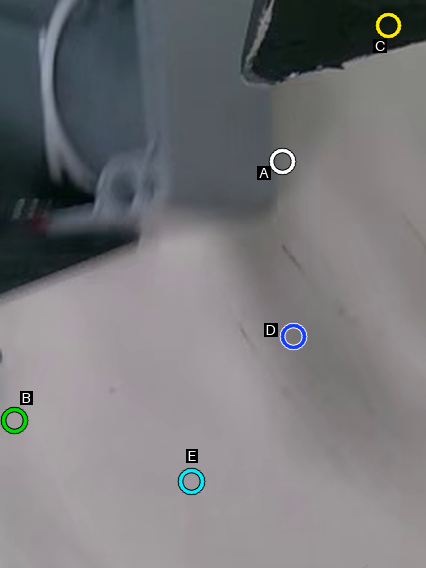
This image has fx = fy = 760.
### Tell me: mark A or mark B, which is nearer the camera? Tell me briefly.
Mark A is in front.

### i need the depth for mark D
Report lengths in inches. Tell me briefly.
It's 7.2 inches away.

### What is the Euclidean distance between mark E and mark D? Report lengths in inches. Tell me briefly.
Somewhere around 2.0 inches.

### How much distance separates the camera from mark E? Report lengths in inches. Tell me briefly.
The camera is 7.9 inches from mark E.

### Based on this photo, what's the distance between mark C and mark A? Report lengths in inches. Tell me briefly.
Close to 3.5 inches.

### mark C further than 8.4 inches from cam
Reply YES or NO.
NO

